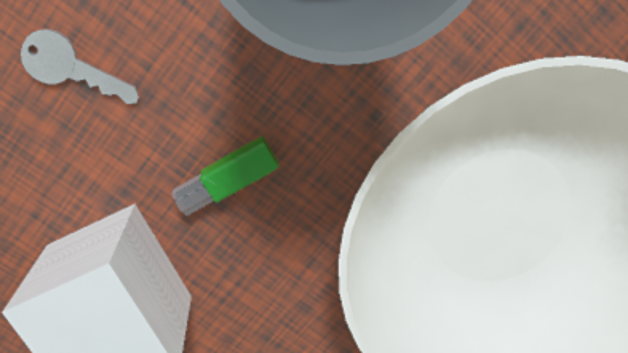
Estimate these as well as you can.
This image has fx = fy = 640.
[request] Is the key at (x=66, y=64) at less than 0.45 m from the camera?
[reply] Yes.
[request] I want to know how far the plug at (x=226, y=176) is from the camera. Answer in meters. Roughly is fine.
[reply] 0.27
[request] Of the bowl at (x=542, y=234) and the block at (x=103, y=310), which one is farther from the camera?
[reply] bowl
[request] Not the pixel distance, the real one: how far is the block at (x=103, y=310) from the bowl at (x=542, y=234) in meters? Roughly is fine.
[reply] 0.20
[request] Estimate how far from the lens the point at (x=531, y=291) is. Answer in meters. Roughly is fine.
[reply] 0.31
